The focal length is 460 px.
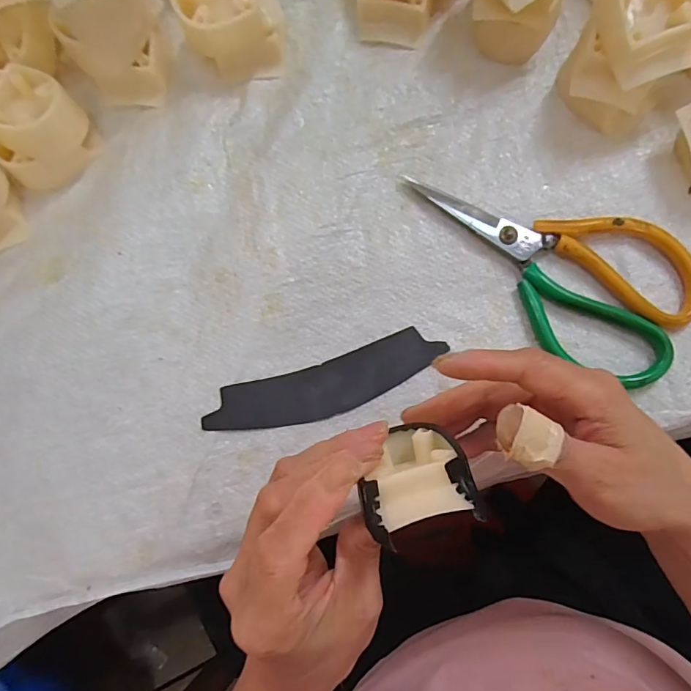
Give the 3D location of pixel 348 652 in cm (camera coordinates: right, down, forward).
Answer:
(0.1, 13.5, 18.9)

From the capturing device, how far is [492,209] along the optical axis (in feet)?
0.986

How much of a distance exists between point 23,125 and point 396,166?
0.744 feet

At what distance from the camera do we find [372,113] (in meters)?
0.324

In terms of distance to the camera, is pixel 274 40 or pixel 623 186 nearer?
pixel 623 186

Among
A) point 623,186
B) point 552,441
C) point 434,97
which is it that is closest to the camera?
point 552,441

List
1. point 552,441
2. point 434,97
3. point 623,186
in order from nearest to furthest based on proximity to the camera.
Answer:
point 552,441, point 623,186, point 434,97

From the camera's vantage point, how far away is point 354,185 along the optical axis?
316 mm

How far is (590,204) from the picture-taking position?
0.960ft

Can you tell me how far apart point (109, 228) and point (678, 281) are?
360 millimetres

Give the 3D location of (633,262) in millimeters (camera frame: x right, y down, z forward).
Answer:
(182, -51, 280)

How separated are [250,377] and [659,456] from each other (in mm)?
229

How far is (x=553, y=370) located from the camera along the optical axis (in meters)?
0.186

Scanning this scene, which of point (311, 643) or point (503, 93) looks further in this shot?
point (503, 93)

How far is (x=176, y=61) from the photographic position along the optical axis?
0.361 meters

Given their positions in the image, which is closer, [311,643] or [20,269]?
[311,643]

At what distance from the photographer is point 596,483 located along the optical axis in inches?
6.79

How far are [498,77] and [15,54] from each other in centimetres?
31.4

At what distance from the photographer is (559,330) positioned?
278 mm

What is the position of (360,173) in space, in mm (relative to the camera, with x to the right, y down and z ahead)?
(12, -110, 317)

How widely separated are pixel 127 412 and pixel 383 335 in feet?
0.554

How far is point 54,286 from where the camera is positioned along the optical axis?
0.319 m

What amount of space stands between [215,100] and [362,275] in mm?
159
